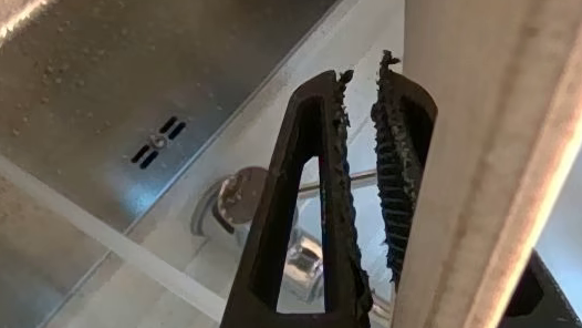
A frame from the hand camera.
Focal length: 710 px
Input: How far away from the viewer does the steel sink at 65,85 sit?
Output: It's roughly 56.4 cm from the lens.
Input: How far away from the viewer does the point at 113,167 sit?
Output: It's roughly 53.4 cm from the lens.
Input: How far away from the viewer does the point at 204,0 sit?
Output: It's roughly 61.3 cm from the lens.
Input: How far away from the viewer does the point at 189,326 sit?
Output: It's roughly 56.4 cm from the lens.
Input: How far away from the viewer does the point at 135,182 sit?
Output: It's roughly 53.0 cm from the lens.
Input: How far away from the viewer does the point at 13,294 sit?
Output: It's roughly 49.0 cm from the lens.
